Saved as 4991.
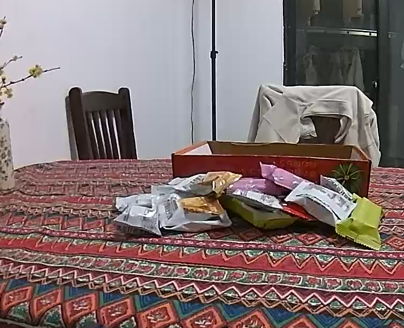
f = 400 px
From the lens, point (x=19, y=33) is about 1016 millimeters away.
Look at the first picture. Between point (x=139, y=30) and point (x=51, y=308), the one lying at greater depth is point (x=139, y=30).
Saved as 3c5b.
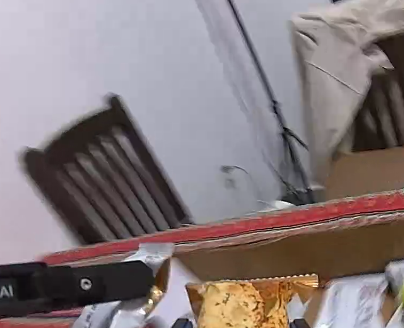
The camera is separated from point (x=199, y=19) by 1638 millimeters.
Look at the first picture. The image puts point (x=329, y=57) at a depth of 2480 millimeters.
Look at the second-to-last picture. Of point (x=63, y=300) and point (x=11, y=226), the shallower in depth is point (x=63, y=300).
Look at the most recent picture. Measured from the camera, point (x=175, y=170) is 1353 millimeters away.
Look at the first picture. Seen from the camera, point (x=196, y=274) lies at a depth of 362 millimeters.
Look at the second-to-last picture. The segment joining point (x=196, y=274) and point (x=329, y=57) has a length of 2418 millimeters.
